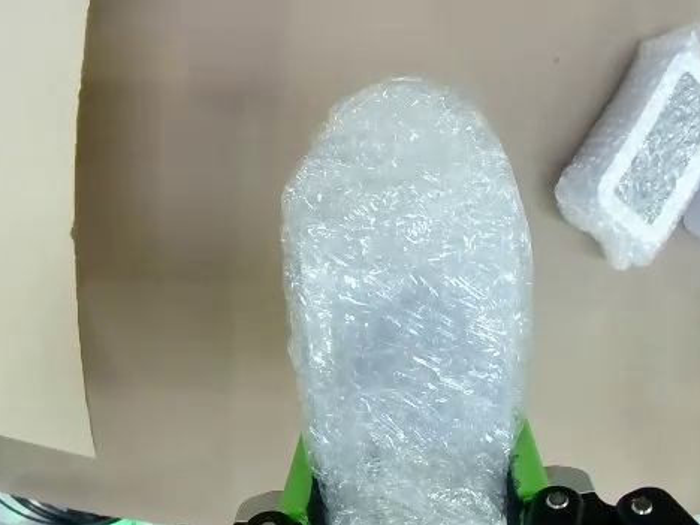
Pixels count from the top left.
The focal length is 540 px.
depth gap the point at column 637, row 480 vs the point at column 594, row 214: 11 centimetres
depth gap the point at column 582, row 249 vs the point at column 611, row 148: 6 centimetres
depth gap the point at column 579, row 23 vs the point at column 331, row 395: 23 centimetres
direct distance the point at column 594, row 214–the point at column 331, row 395: 28 centimetres
